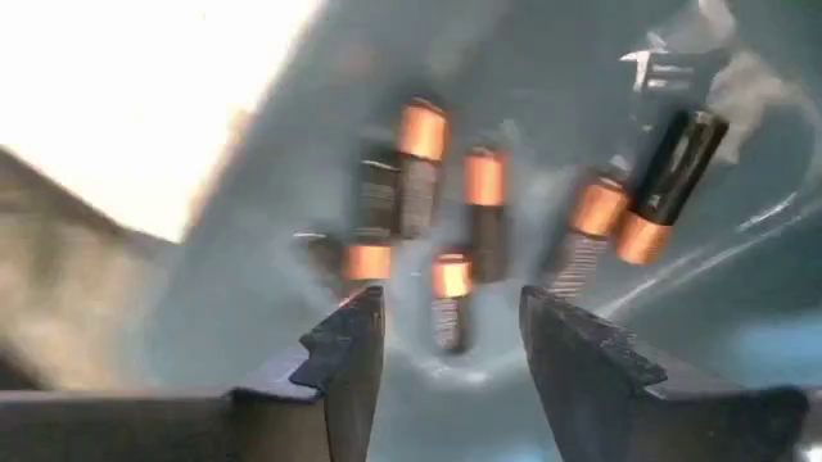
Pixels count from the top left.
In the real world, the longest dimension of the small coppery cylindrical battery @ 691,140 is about 50 millimetres.
